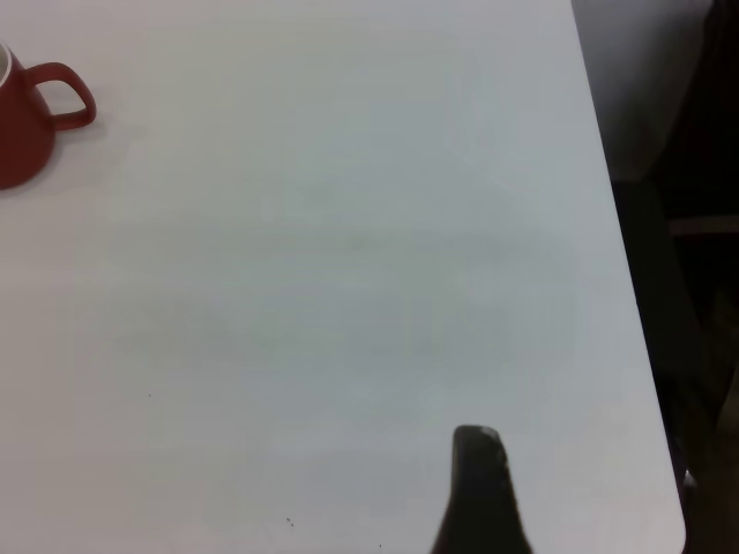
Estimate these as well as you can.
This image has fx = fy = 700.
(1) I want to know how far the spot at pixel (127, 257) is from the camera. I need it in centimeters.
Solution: Around 51.7 cm.
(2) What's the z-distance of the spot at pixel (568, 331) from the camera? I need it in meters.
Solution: It's roughly 0.500 m from the lens.
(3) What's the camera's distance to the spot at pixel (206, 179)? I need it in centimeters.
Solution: It's about 55.2 cm away.
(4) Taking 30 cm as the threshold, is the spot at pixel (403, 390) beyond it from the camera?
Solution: Yes.
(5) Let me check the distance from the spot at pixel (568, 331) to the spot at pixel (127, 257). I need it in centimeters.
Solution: Roughly 32.3 cm in a straight line.
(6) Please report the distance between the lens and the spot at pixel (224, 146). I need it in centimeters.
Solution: Roughly 56.9 cm from the viewpoint.
